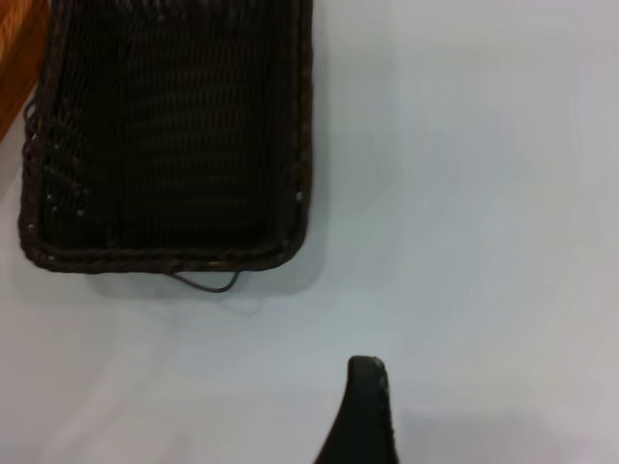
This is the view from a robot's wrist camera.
<question>What's the distance from my viewpoint to the surface at (107, 419)?</question>
<answer>46.8 cm</answer>
<question>In this picture, how far from the camera is the surface at (133, 380)?</question>
<answer>47.4 cm</answer>
<question>Distance from camera to the surface at (115, 276) minus distance to the surface at (589, 440): what is it?</question>
<answer>8.1 cm</answer>
<question>From the camera, how far is the surface at (600, 205)?</question>
<answer>47.5 cm</answer>
<question>Give me the depth of the surface at (171, 272).</question>
<answer>41.1 cm</answer>
